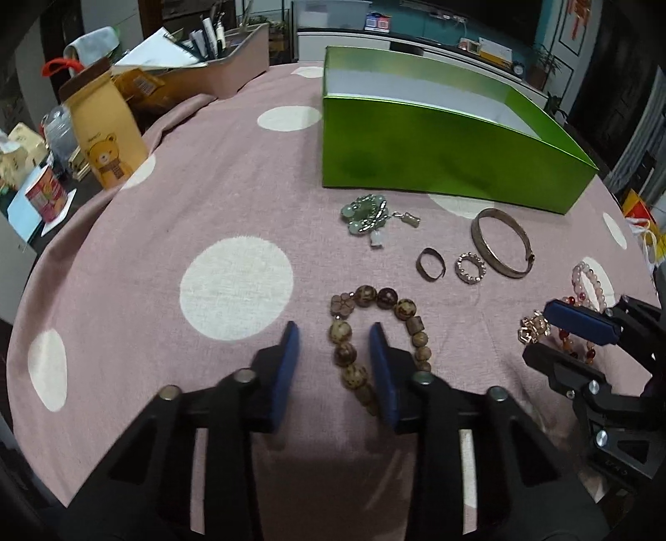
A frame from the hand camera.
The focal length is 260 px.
### Please determine whether pixel (423,78) is closer to the camera than pixel (389,312). Write 1 for yes and 0 for no.
0

### Which object, pixel (321,365) or pixel (497,90), has more distance to the camera?
Pixel (497,90)

### Range to pixel (250,108)?
Approximately 27.2 cm

### is the camera less than 30 cm away from pixel (170,207)
Write 1 for yes and 0 for no.
1

### Find the distance between pixel (250,108) and pixel (389,312).
Approximately 29.6 cm

### Pixel (244,136) is how far from the camera?
Approximately 23.1 cm

